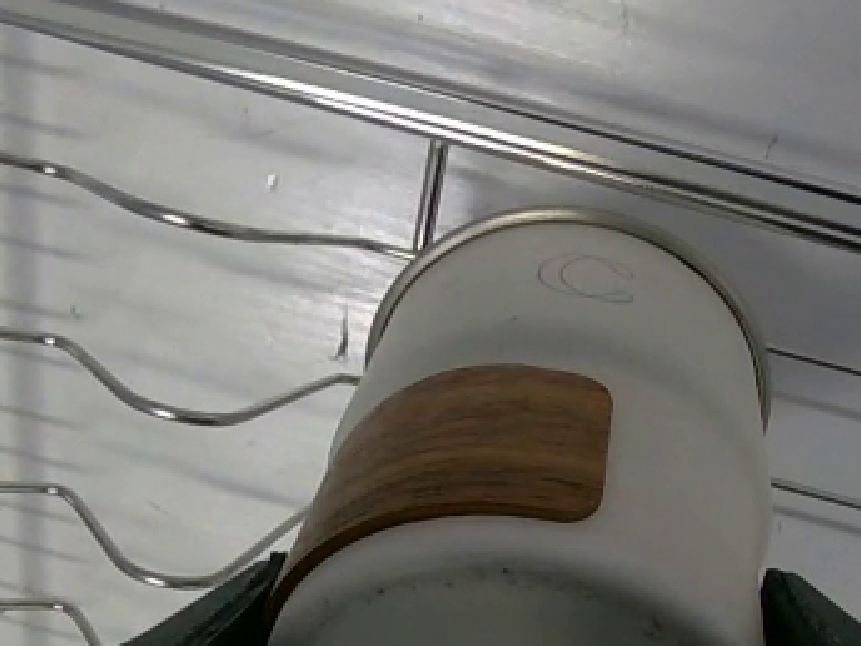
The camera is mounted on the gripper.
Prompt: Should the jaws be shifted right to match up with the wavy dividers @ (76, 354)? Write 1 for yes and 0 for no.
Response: 0

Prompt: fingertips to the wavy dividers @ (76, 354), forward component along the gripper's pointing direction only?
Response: The wavy dividers @ (76, 354) is 9.9 cm ahead.

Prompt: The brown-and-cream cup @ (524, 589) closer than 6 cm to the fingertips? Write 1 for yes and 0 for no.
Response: 1

